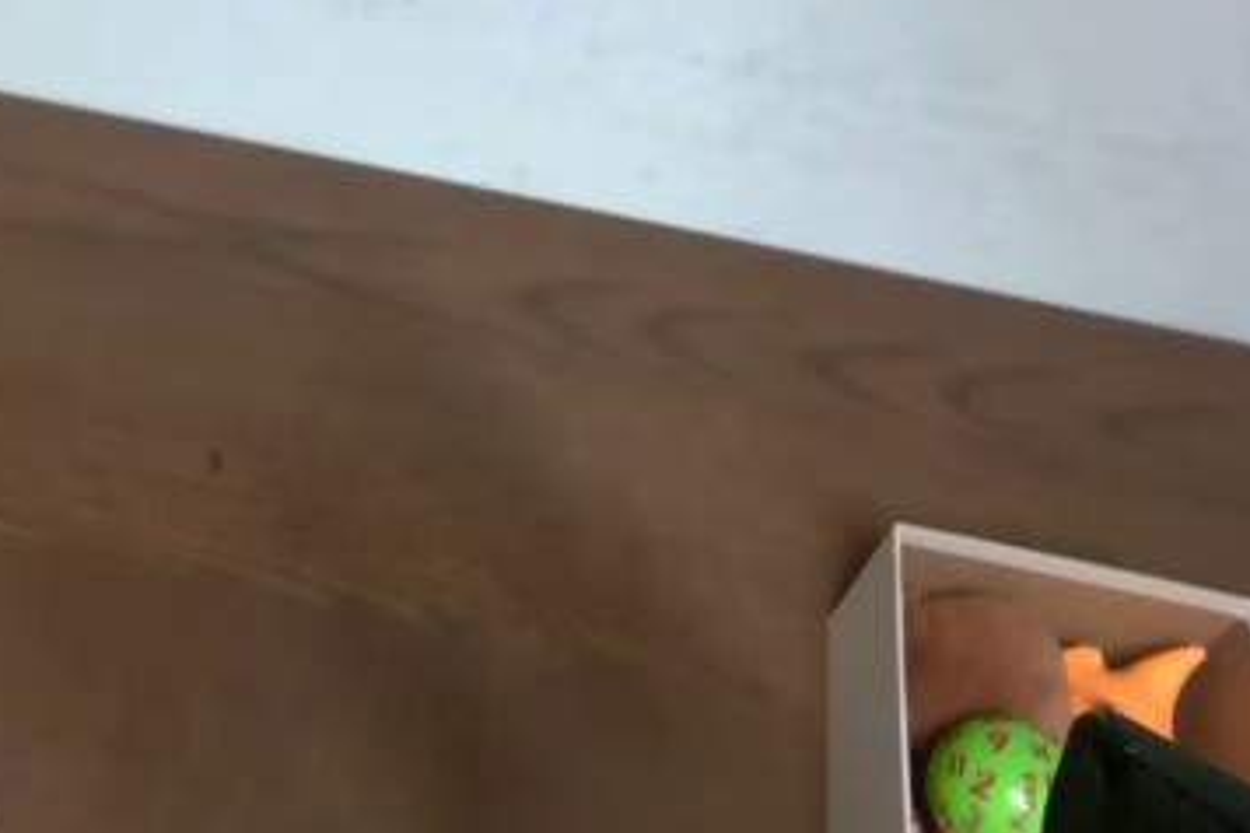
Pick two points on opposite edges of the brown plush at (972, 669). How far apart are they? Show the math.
Actual size ≈ 7.6 cm
Opposite edges: (908, 675), (1061, 663)
Size in the image = √((1061 − 908)² + (675 − 663)²) = 153 px
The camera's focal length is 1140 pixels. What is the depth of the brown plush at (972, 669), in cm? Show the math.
Depth = focal length × actual size ÷ size in the image = 1140 × 7.6 ÷ 153 = 56.6 cm
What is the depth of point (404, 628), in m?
0.615
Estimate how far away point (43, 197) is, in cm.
79.6
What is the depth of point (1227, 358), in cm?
80.9
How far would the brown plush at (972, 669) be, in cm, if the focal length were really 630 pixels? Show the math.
Depth = focal length × actual size ÷ size in the image = 630 × 7.6 ÷ 153 = 31.3 cm
